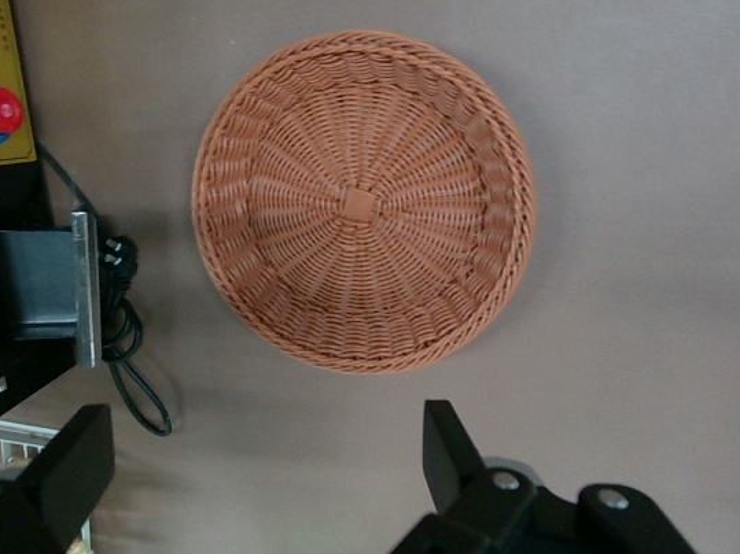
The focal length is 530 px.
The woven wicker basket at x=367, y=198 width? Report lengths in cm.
28.6 centimetres
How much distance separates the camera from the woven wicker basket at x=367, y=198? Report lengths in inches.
18.9 inches
